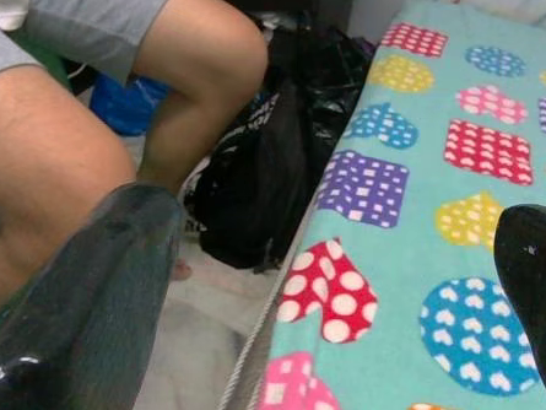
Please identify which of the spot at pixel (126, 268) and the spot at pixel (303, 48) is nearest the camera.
The spot at pixel (126, 268)
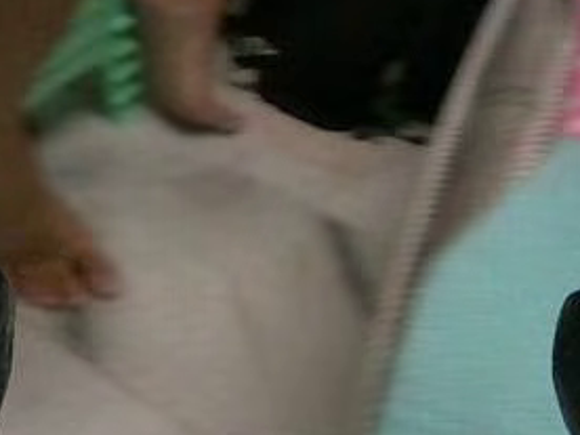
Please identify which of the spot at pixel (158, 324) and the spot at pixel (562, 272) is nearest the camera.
The spot at pixel (562, 272)
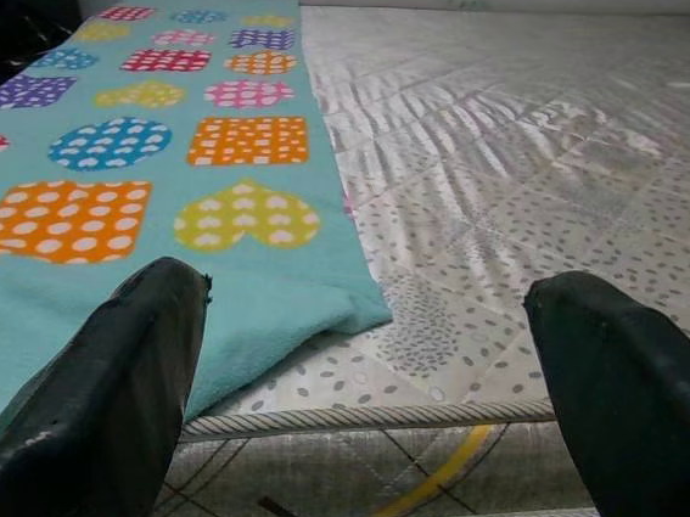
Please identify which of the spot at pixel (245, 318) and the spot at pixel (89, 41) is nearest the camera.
The spot at pixel (245, 318)
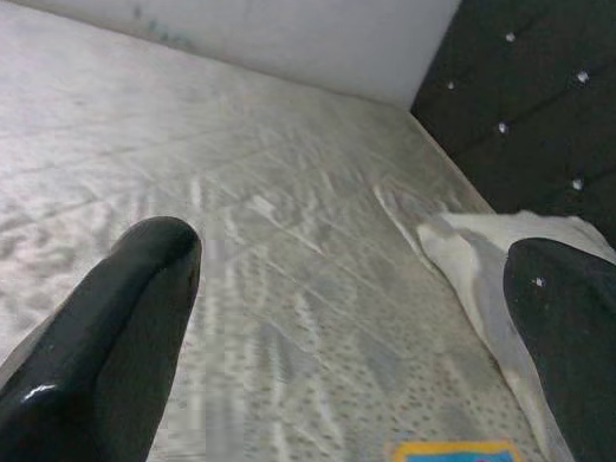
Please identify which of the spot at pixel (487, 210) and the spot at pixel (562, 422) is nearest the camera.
The spot at pixel (562, 422)
